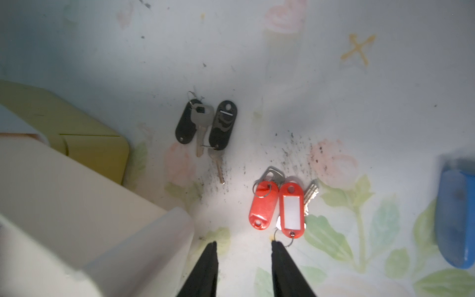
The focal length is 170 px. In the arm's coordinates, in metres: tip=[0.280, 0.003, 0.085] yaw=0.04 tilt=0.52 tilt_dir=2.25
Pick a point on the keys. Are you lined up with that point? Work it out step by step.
Keys: pixel (292, 212)
Going straight down, the gripper lands at: (264, 206)
Offset right in the image ≈ 0.027 m
Offset up in the image ≈ -0.003 m
Image right, in the arm's axes = (cos(yaw), sin(yaw)) = (cos(0.04), sin(0.04)) = (0.999, 0.040)
Image up, in the arm's axes = (-sin(yaw), cos(yaw)) = (-0.040, 0.999)
Move = offset right × image right + offset up × image up = 0.027 × (0.999, 0.040) + (-0.003) × (-0.040, 0.999) = (0.027, -0.002) m
Goal = tip + move = (0.280, 0.003) + (0.027, -0.002) = (0.307, 0.001) m
Length of the move = √(0.027² + (-0.002)²) = 0.027 m
Lined up (within 0.02 m)? 0.027 ≥ 0.02, so no
